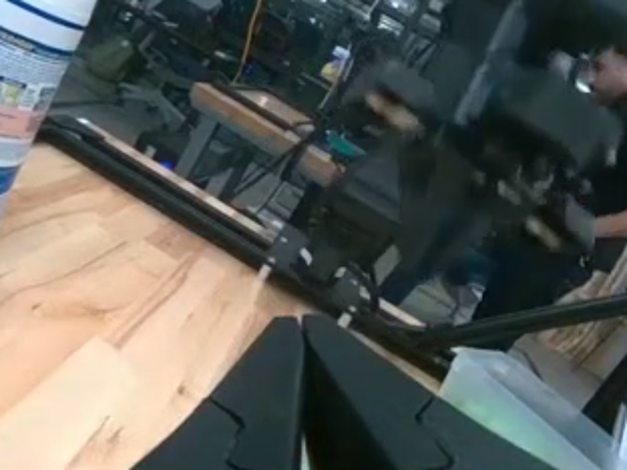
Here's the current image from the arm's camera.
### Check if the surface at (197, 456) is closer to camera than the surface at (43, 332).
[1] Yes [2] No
[1]

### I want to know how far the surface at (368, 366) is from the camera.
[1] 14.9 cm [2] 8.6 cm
[2]

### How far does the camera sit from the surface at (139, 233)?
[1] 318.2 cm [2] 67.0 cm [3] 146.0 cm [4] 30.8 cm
[2]

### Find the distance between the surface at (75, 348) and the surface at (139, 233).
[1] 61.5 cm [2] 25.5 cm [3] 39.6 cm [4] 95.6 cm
[2]

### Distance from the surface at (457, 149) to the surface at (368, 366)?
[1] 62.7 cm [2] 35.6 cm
[2]

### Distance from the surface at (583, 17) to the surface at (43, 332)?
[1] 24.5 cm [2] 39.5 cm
[2]

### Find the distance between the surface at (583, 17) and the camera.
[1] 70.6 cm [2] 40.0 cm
[2]

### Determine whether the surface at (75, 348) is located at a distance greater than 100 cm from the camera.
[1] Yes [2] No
[2]

